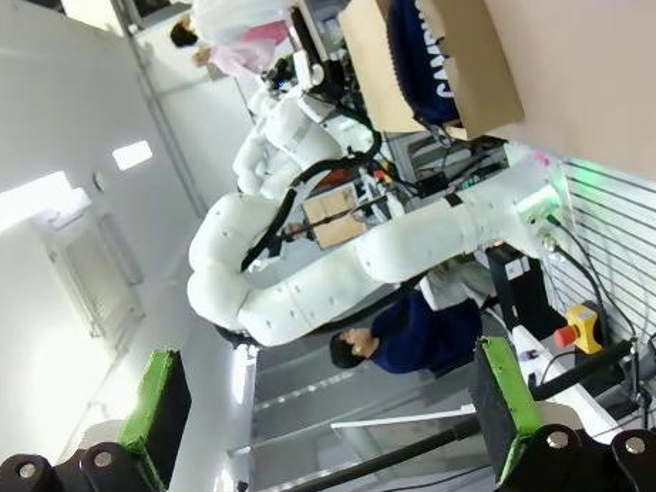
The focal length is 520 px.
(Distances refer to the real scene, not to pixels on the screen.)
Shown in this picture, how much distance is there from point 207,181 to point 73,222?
287.4 centimetres

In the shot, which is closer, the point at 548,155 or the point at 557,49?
the point at 557,49

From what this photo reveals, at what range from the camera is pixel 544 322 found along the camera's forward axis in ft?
7.538

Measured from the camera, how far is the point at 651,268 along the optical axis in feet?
2.249

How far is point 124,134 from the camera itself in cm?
424.8

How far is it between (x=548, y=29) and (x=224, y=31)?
12.062 ft

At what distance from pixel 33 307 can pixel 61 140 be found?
4.543 feet

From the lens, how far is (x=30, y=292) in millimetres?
2222

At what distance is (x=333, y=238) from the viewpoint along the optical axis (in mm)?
3176

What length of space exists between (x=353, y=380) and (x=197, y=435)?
1731 mm

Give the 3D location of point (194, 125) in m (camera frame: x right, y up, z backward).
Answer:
(-1.469, 1.324, -5.493)

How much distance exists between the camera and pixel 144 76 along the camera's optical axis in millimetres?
5252

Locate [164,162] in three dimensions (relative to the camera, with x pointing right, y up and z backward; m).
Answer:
(-1.657, 0.841, -5.046)

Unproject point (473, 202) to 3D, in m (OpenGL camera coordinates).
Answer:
(0.268, 0.078, -0.930)

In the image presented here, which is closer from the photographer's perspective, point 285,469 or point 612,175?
point 612,175

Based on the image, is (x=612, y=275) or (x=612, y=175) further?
(x=612, y=275)

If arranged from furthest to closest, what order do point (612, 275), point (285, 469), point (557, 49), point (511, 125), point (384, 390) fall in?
1. point (384, 390)
2. point (285, 469)
3. point (612, 275)
4. point (511, 125)
5. point (557, 49)

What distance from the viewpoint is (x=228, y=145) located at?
5.600 metres

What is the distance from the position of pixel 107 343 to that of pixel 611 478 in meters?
3.023

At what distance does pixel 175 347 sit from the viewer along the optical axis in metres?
3.663

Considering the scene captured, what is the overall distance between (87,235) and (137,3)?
11.187 ft

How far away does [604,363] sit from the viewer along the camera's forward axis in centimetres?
63.1

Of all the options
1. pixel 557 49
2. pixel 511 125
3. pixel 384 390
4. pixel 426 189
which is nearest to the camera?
pixel 557 49
